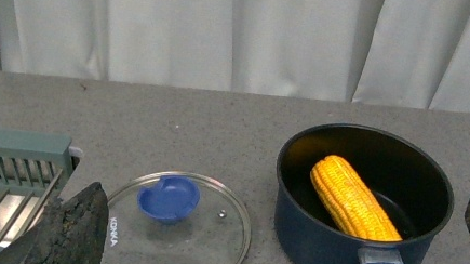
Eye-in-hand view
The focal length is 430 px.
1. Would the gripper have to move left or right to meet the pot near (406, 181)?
Right
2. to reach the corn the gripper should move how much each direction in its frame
Right 0.099 metres, then down 0.216 metres, then forward 0.230 metres
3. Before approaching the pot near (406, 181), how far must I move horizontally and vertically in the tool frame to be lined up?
Right 0.171 metres, then down 0.229 metres
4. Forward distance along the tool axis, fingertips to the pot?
~0.299 metres
